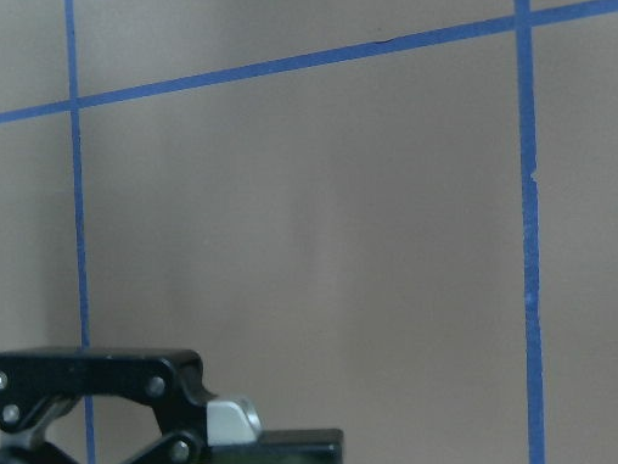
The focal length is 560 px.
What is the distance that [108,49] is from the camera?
1.713ft

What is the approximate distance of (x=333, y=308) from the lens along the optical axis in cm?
43.6

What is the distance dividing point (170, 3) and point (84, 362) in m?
0.392

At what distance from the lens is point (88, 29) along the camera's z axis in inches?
20.94

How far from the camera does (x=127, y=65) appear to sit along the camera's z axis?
1.686ft

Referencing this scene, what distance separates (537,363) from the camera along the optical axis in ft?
1.238

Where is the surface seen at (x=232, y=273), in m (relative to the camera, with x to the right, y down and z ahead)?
(-0.064, 0.035, 0.471)

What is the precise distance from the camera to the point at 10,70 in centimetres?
57.3

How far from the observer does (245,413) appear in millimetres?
180

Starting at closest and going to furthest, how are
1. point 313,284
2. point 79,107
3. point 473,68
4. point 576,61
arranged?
point 576,61, point 473,68, point 313,284, point 79,107

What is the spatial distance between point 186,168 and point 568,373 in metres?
0.337

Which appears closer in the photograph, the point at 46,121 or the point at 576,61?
the point at 576,61

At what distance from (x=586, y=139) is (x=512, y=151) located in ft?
0.150

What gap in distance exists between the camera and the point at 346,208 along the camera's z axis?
0.431 metres

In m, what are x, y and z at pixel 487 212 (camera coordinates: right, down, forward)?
(0.124, -0.013, 0.390)

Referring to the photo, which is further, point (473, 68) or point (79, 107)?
point (79, 107)

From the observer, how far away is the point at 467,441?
1.297 feet

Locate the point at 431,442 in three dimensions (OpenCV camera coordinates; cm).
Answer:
(8.9, 15.4, 40.5)

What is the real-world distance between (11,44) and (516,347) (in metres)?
0.552

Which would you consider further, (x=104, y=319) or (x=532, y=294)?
(x=104, y=319)

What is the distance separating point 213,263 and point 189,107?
0.136 m

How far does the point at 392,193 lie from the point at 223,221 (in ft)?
0.484

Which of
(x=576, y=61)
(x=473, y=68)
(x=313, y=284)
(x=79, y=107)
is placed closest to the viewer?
(x=576, y=61)
